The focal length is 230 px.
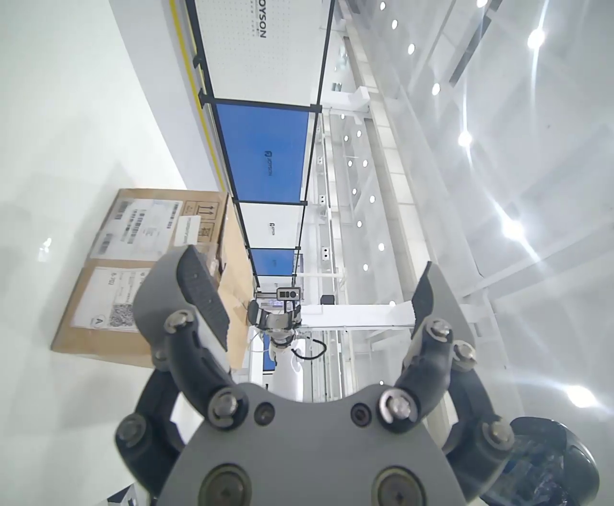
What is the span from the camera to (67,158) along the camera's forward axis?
0.25 meters

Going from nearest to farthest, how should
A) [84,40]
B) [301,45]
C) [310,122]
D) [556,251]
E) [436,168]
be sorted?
[84,40] → [301,45] → [310,122] → [556,251] → [436,168]

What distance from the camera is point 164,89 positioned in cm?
154.1

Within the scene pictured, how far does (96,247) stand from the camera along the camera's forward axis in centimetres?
29.3

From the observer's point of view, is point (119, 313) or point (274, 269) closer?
point (119, 313)

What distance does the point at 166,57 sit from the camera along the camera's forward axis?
4.955 ft

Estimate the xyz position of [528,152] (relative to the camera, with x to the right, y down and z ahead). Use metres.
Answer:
(5.692, -2.661, 5.668)

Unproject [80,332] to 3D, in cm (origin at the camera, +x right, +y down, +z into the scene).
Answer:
(-26.3, 9.0, 24.2)

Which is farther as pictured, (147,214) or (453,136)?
(453,136)

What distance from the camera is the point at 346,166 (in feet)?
35.97

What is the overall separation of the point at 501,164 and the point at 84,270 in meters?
8.80

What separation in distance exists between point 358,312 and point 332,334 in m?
1.78

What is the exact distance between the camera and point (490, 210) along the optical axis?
6.86m

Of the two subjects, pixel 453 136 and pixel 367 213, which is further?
pixel 367 213

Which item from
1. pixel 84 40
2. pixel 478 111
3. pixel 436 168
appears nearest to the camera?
pixel 84 40

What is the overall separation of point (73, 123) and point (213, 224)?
198 millimetres

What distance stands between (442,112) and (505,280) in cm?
641.7

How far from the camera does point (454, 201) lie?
8031 mm

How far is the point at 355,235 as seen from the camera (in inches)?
405.87

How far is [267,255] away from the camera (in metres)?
4.91

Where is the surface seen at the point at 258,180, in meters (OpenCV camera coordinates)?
(-0.745, -0.978, 3.089)

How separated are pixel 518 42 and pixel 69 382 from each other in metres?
9.76

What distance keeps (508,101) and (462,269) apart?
5184 millimetres
